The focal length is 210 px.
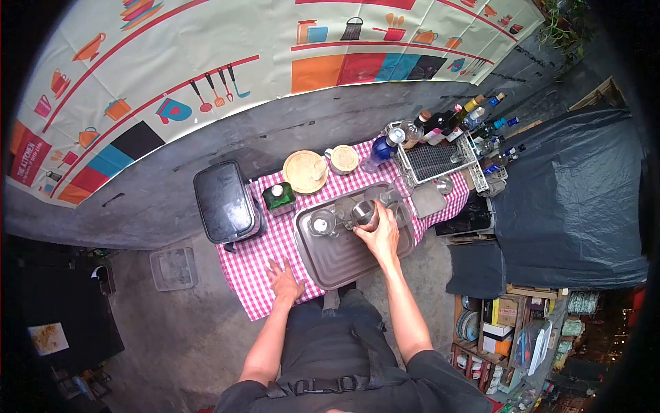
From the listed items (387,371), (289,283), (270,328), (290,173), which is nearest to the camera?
(387,371)

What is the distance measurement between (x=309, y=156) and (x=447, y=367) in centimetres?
72.9

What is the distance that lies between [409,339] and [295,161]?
642 mm

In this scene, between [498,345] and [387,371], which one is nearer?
[387,371]

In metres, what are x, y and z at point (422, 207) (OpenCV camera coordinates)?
(0.355, -0.001, 0.770)

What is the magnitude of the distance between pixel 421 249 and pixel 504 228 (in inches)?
27.25

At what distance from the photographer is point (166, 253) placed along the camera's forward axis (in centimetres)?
122.1

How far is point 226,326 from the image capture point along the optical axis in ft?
3.91

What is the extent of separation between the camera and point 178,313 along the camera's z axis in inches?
43.93

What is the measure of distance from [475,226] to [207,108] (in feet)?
4.92

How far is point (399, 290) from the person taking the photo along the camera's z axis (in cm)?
44.5

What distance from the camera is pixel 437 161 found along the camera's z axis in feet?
2.74

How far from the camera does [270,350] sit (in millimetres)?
404

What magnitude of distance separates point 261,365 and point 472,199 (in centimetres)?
126.1

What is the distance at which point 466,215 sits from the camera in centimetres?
114.1

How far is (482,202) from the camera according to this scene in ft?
3.48

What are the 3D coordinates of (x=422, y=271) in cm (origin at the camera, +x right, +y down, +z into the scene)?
(72.1, 50.7, 150.3)

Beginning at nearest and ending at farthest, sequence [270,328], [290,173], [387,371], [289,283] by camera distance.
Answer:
[387,371] < [270,328] < [289,283] < [290,173]

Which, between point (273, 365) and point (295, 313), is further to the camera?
point (295, 313)

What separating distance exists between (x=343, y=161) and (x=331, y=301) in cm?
101.9

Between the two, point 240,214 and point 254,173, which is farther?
point 254,173

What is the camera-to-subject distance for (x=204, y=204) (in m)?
0.46

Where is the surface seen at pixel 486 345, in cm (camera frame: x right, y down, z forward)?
(121.3, 108.1, 104.2)
